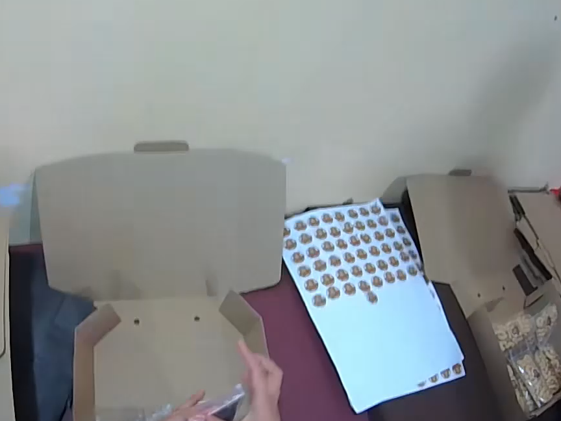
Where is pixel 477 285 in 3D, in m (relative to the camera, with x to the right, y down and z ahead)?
(0.538, 0.194, 0.972)

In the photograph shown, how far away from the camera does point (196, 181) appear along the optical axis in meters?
0.766

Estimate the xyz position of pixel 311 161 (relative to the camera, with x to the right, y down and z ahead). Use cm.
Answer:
(7.3, -11.6, 93.9)

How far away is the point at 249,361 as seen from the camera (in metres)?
0.439

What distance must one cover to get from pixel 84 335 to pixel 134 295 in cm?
15.6

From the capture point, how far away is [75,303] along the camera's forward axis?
69.6 centimetres

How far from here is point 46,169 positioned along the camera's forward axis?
0.666 meters

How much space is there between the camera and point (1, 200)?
66.8 centimetres

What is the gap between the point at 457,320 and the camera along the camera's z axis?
88.2 cm

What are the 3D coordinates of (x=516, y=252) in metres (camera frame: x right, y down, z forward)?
(0.756, 0.120, 1.101)

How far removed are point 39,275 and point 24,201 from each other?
0.159m

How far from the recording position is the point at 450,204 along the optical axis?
1037 mm

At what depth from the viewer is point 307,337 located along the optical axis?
31.08 inches

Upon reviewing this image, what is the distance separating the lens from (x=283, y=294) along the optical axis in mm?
846

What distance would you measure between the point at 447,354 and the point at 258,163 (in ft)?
1.971
